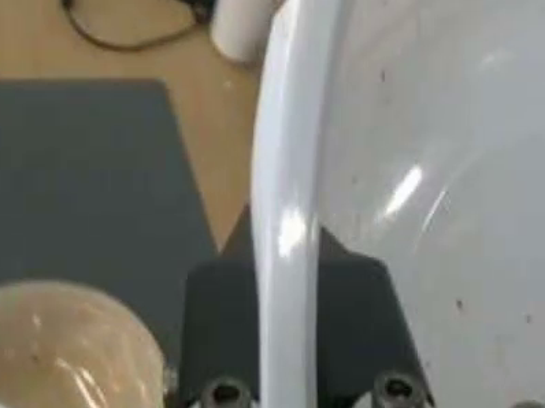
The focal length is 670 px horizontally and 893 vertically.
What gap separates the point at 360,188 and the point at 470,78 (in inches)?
1.54

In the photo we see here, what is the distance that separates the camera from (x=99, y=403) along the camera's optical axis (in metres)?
0.53

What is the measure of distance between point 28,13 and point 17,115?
137mm

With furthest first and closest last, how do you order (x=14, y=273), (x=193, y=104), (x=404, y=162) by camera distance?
(x=193, y=104)
(x=14, y=273)
(x=404, y=162)

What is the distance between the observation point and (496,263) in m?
0.18

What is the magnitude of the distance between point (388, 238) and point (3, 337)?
0.42 m

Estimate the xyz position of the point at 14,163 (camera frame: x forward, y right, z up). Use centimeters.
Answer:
(65.5, -26.2, 3.0)

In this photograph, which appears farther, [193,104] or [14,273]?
[193,104]

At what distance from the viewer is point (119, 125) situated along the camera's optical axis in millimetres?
734

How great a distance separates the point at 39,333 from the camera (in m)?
0.53

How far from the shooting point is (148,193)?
2.303ft

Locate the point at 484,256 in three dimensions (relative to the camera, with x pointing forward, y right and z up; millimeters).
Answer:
(183, 56, -11)

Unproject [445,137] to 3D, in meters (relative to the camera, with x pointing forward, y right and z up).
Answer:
(0.180, 0.045, 0.013)

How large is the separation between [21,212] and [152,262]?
133 mm

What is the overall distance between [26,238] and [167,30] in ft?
1.04

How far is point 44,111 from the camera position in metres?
0.70

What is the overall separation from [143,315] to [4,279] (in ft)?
0.42

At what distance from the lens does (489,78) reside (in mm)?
183

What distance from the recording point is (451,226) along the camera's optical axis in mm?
180

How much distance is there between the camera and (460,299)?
0.591ft

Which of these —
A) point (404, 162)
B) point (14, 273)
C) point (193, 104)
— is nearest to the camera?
point (404, 162)

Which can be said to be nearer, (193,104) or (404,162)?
(404,162)
